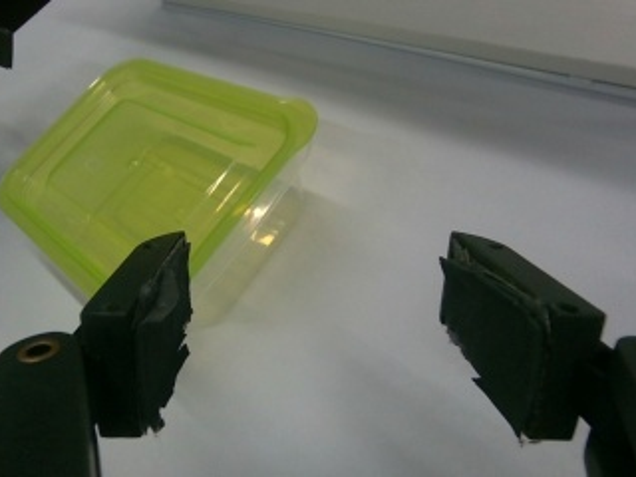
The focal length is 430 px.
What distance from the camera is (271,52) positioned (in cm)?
28.7

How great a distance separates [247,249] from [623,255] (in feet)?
0.499

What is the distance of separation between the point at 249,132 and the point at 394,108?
85 millimetres

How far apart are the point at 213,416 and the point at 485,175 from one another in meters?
0.156

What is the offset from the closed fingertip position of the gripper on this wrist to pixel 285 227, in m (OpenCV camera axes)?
(-0.015, -0.012, 0.099)

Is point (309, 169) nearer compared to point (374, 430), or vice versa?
point (374, 430)

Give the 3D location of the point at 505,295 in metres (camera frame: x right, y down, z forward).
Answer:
(0.029, 0.009, 0.070)

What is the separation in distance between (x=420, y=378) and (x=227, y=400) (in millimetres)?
78

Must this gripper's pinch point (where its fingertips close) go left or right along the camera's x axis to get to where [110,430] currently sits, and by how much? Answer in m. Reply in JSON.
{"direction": "left", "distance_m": 0.034}

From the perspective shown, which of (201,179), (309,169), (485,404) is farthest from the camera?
(309,169)

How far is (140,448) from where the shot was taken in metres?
0.175

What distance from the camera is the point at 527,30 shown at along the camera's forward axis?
0.697ft

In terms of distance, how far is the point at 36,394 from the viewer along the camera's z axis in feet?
0.186

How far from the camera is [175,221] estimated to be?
0.180 meters

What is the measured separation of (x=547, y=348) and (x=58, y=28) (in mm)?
503

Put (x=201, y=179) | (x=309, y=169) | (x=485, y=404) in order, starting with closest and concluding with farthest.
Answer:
(x=485, y=404) → (x=201, y=179) → (x=309, y=169)

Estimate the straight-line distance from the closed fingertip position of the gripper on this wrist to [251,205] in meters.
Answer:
0.063

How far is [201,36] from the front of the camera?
0.321 metres

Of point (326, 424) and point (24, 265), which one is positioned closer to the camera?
point (326, 424)

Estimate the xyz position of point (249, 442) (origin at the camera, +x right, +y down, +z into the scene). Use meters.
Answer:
(-0.027, 0.079, 0.166)

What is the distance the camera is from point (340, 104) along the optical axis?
0.803ft

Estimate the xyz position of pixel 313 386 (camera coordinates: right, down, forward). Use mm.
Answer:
(-2, 58, 171)

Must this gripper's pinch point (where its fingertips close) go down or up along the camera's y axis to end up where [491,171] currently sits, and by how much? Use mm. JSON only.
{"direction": "up", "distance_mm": 36}

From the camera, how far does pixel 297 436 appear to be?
0.163 meters

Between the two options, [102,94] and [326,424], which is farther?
[102,94]

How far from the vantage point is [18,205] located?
20.3cm

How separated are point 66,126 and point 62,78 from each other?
172 millimetres
